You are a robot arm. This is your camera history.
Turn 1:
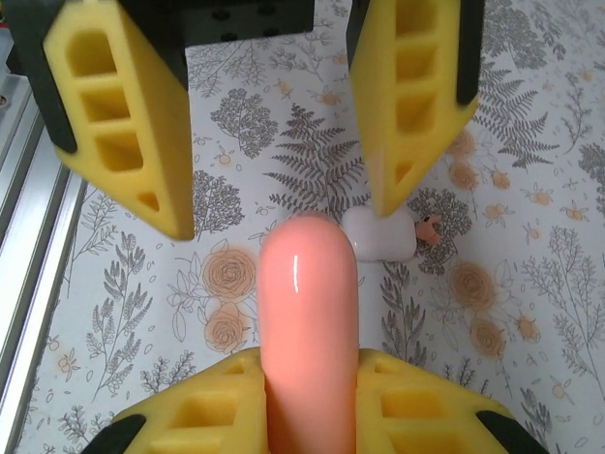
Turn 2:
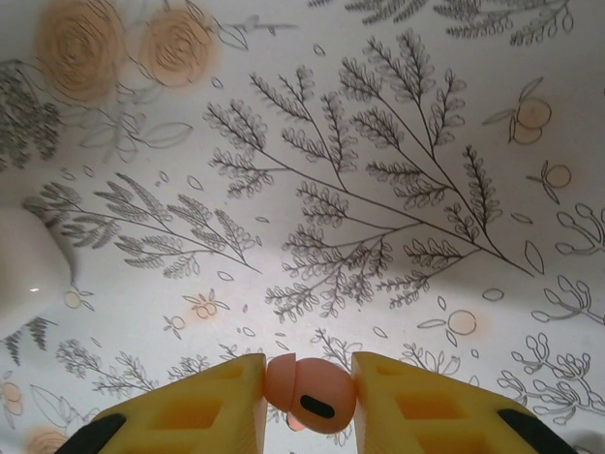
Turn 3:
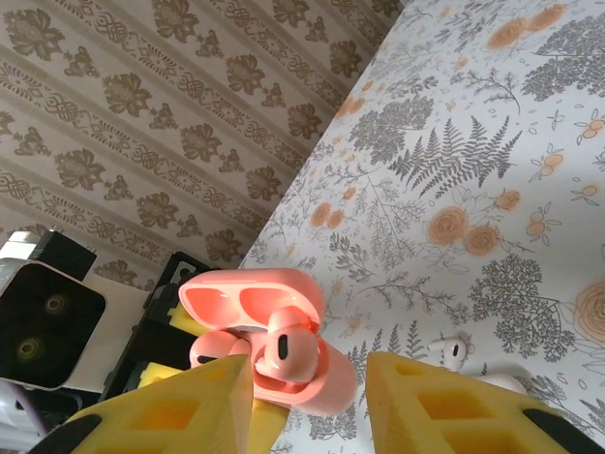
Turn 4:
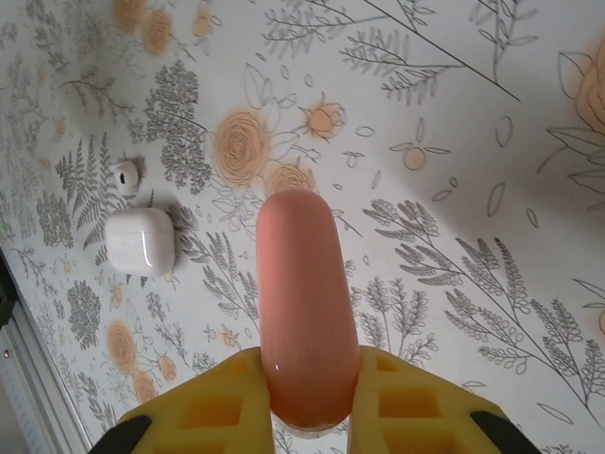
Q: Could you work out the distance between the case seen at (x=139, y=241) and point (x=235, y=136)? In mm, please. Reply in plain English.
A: ~91 millimeters
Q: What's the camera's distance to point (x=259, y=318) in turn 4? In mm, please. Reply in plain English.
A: It's about 87 millimeters away.
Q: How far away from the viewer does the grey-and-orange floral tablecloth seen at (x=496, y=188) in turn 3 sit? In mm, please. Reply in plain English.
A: Roughly 326 millimeters.
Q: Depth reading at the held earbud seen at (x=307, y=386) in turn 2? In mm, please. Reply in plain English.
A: Its depth is about 93 millimeters.
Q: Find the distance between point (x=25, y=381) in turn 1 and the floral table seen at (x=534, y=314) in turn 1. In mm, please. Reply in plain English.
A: Roughly 370 millimeters.
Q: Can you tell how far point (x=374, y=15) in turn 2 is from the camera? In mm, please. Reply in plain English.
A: That's 117 millimeters.
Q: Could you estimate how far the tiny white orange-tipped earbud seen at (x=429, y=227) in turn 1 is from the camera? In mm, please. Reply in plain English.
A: 308 millimeters.
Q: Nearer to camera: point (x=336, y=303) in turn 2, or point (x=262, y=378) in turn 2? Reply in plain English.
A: I'd say point (x=262, y=378) in turn 2.
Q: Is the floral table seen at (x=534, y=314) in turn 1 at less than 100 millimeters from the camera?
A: No
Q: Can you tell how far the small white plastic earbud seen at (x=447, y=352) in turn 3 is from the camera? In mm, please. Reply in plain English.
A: About 275 millimeters.
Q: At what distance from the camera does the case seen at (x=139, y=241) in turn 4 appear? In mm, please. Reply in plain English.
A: Its depth is about 236 millimeters.
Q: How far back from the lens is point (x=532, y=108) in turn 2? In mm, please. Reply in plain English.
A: 111 millimeters.
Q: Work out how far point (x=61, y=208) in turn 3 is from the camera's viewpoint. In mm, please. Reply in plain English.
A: 608 millimeters.
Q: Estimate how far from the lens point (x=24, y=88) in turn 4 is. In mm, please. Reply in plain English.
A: Estimated at 360 millimeters.
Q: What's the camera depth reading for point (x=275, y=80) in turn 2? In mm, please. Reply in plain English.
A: Estimated at 128 millimeters.
